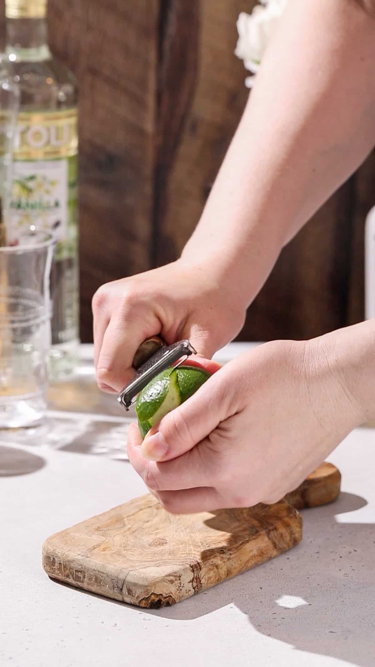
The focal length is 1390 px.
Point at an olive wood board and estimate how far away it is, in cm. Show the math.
Location: (178, 545)
Edge pixels: (47, 573), (336, 497)
Apparent size = √((336 - 47)² + (573 - 497)²) = 299 px
Actual size ≈ 17.2 cm
Depth = focal length · actual size / apparent size = 1390 · 17.2 / 299 = 80.0 cm
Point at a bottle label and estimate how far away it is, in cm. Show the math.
Location: (45, 174)
Edge pixels: (48, 112), (60, 253)
Apparent size = √((60 - 48)² + (253 - 112)²) = 142 px
Actual size ≈ 11.0 cm
Depth = focal length · actual size / apparent size = 1390 · 11.0 / 142 = 107.7 cm
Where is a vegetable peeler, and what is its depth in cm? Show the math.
Location: (153, 365)
Edge pixels: (117, 399), (186, 339)
Apparent size = √((186 - 117)² + (399 - 339)²) = 91 px
Actual size ≈ 5.3 cm
Depth = focal length · actual size / apparent size = 1390 · 5.3 / 91 = 81.0 cm
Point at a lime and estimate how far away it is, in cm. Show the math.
Location: (167, 394)
Edge pixels: (138, 419), (198, 367)
Apparent size = √((198 - 138)² + (419 - 367)²) = 79 px
Actual size ≈ 4.5 cm
Depth = focal length · actual size / apparent size = 1390 · 4.5 / 79 = 79.2 cm
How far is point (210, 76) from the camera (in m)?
1.374
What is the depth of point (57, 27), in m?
1.351
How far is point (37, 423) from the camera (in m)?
1.005
